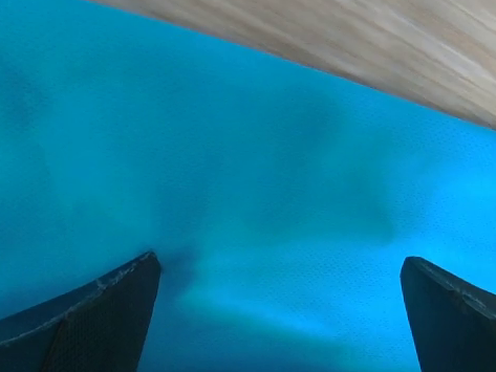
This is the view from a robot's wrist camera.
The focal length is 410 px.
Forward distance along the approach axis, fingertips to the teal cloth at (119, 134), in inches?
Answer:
0.9 inches
